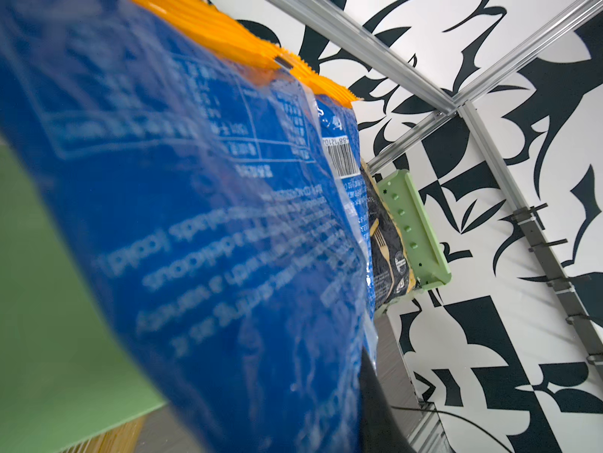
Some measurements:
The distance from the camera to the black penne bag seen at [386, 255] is 13.0 inches.
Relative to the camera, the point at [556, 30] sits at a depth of 18.7 inches.
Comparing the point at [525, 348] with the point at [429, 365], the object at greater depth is the point at [429, 365].
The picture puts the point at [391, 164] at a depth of 32.5 inches.
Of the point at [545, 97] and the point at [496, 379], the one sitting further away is the point at [496, 379].
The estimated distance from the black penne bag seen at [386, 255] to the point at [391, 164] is 22.9 inches.
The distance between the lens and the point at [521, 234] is 22.2 inches.
